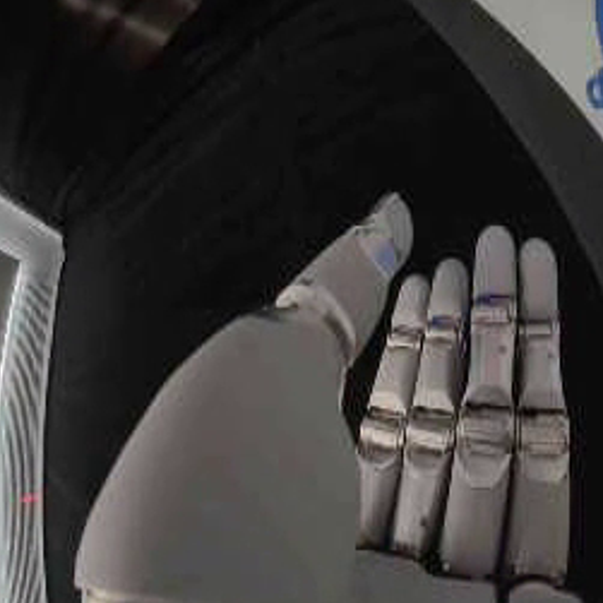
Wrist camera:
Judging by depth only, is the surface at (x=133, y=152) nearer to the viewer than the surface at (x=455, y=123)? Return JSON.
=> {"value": false}
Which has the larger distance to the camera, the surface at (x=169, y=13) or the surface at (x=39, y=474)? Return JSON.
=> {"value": "surface at (x=39, y=474)"}
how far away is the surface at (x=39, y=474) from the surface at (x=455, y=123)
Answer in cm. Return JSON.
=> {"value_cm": 190.1}
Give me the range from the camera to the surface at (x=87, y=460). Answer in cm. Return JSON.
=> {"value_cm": 101.4}
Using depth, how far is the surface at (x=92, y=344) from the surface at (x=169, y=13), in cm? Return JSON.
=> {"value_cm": 103.3}
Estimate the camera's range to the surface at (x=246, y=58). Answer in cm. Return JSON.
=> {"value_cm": 110.8}
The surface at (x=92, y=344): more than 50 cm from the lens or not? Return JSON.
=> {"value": true}
